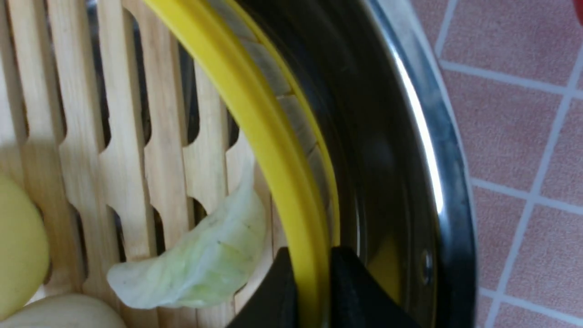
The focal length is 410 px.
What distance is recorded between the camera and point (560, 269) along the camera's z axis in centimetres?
14.8

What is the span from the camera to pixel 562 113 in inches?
5.64

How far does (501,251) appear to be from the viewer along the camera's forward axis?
0.15 m

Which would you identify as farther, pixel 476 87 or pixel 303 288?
pixel 476 87

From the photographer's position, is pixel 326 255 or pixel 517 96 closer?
pixel 326 255

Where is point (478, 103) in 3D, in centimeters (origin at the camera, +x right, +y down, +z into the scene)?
(6.4, -2.5, 15.0)

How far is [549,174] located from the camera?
0.15 metres

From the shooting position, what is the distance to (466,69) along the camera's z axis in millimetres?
149

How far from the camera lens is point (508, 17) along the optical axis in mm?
145

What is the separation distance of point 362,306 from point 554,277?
0.10m

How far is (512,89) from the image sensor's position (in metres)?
0.15

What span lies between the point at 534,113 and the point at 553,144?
13mm

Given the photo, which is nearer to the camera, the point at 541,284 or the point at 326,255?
the point at 326,255

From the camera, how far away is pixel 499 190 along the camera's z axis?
15.1 centimetres

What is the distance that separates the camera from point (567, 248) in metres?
0.15

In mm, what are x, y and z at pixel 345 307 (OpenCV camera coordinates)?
(9, 28, 86)

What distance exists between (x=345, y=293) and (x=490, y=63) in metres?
0.10

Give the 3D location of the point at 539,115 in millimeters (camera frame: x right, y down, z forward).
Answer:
(84, -19, 145)

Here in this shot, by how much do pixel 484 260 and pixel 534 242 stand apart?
1.8 centimetres

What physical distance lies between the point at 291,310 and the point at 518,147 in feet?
0.35
